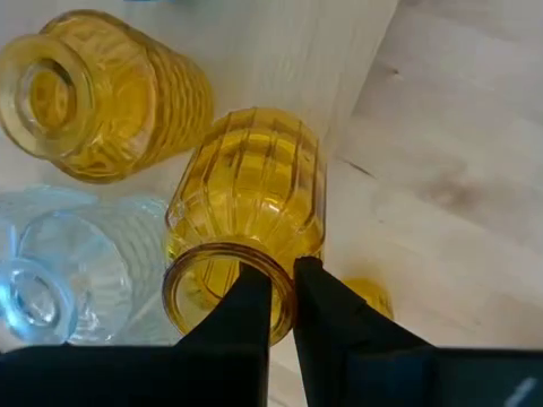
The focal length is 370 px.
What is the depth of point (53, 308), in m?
0.163
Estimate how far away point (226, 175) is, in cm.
11.0
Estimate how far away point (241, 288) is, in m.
0.081
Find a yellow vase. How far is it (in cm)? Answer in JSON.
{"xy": [244, 216], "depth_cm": 10.0}
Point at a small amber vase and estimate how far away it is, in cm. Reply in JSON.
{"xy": [103, 100], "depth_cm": 13.4}
